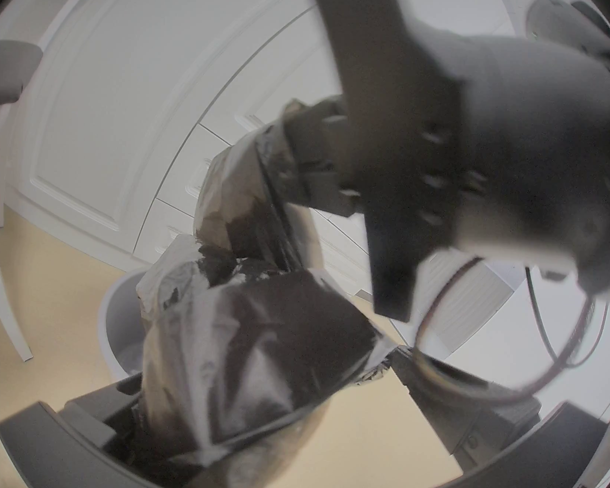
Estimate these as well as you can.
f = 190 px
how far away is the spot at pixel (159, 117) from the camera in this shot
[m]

0.272 metres

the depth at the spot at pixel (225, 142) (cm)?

34.9 centimetres

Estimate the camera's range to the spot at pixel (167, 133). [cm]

29.5 centimetres

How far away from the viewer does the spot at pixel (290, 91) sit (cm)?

33.2 centimetres

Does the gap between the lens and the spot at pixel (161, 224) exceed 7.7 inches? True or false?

True

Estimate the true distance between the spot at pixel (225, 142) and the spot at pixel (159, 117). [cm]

14.3 centimetres

